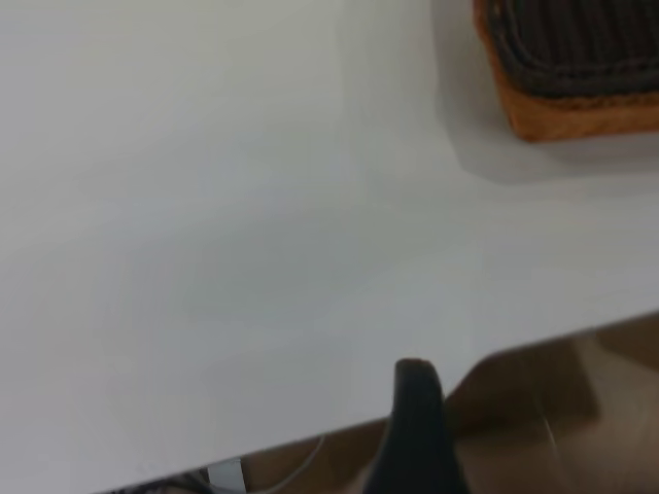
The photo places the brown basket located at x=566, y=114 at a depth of 41.1 cm.
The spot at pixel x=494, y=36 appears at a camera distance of 41.4 cm.
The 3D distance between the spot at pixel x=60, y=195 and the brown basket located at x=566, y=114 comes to 37.8 cm.
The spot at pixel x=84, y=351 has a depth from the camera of 45.3 cm.
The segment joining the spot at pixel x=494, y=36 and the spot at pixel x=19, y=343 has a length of 39.2 cm.
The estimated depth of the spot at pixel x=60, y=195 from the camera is 49.9 cm.
